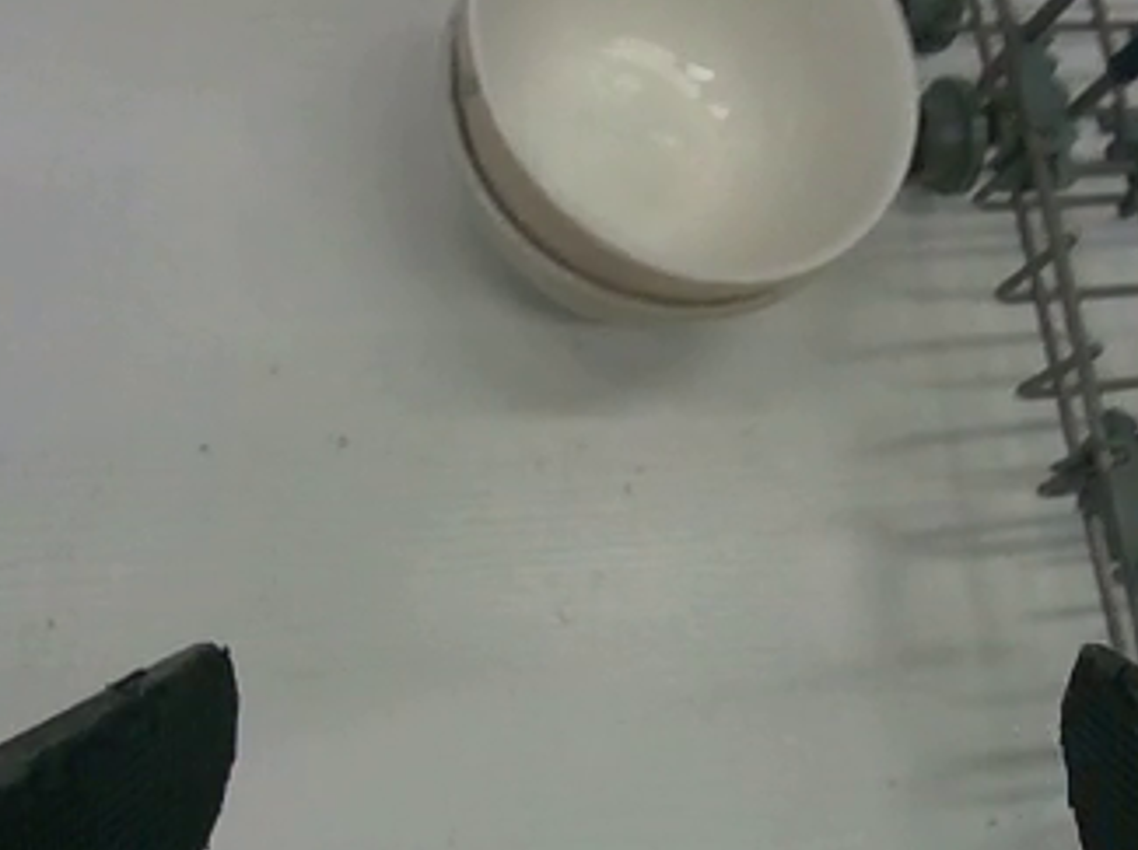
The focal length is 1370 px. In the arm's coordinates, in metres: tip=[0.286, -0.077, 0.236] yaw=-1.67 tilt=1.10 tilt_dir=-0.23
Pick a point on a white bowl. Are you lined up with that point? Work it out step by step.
White bowl: pixel (691, 106)
Spot straight below the gripper: (450, 803)
Gap right in the image ≈ 0.050 m
Gap up in the image ≈ 0.182 m
Image right, in the arm's axes = (cos(yaw), sin(yaw)) = (cos(-1.67), sin(-1.67)) = (-0.099, -0.995)
Image up, in the arm's axes = (-sin(yaw), cos(yaw)) = (0.995, -0.099)
Move = gap right × image right + gap up × image up = 0.050 × (-0.099, -0.995) + 0.182 × (0.995, -0.099) = (0.176, -0.068) m
Goal = tip + move = (0.286, -0.077) + (0.176, -0.068) = (0.462, -0.145) m
Distance to move = √(0.176² + (-0.068)²) = 0.189 m
Lined up (within 0.02 m)? 0.189 ≥ 0.02, so no
